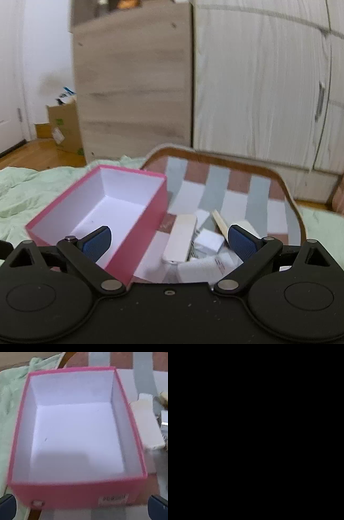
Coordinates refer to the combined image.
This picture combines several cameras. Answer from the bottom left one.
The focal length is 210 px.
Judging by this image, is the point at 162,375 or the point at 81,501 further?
the point at 162,375

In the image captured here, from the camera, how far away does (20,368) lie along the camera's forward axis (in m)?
0.62

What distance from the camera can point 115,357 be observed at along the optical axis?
0.58m

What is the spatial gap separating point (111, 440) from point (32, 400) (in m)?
0.20

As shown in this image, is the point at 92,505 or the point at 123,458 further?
the point at 123,458

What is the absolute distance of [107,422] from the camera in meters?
0.49

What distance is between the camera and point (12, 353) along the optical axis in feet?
1.92

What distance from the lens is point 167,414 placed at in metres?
0.46

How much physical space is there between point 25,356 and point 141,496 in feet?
1.70

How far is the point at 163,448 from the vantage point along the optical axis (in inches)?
17.00

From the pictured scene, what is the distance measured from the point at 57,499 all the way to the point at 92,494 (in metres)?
0.06

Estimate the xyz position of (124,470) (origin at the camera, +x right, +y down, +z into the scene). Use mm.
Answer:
(80, 68, 402)

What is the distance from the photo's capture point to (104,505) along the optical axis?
1.134 feet

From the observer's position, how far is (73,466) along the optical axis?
0.41m

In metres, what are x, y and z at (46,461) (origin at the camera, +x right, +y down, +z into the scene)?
(-0.077, 0.052, 0.424)

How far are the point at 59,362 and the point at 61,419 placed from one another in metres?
0.20

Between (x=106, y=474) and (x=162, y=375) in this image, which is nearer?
(x=106, y=474)

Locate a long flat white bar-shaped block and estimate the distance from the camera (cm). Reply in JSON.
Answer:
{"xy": [146, 423], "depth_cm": 45.7}
